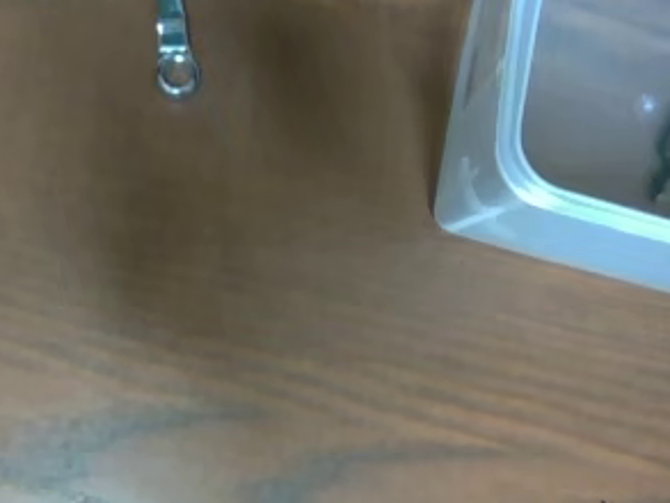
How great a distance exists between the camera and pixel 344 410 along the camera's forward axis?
0.31m

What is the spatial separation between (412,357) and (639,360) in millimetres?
98

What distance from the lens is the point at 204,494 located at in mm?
289

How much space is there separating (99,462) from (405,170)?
17.8 centimetres

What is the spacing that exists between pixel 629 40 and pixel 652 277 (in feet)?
0.36

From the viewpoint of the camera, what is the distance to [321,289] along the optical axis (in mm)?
314

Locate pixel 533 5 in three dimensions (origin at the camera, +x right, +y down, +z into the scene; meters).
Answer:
(0.059, -0.075, 0.242)

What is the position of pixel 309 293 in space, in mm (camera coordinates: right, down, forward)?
(-12, 18, 313)

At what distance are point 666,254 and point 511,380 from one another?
8.3cm

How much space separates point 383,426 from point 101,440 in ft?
0.38

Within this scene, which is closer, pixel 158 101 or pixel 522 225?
pixel 522 225

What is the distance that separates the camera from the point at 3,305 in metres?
0.28

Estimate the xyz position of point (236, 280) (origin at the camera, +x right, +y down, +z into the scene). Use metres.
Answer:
(-0.042, 0.012, 0.307)

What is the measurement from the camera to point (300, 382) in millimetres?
305

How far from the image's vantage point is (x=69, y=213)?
0.30m

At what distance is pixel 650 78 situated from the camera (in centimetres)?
36.1

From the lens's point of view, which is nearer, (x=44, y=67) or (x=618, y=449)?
(x=44, y=67)

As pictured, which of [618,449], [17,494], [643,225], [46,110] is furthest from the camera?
[618,449]

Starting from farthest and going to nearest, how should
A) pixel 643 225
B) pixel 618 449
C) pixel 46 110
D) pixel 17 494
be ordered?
pixel 618 449, pixel 46 110, pixel 17 494, pixel 643 225

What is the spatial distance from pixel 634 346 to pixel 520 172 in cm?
13.7

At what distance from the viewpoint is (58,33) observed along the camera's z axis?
0.31 m

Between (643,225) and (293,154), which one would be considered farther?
(293,154)

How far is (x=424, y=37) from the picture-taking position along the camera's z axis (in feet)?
1.13
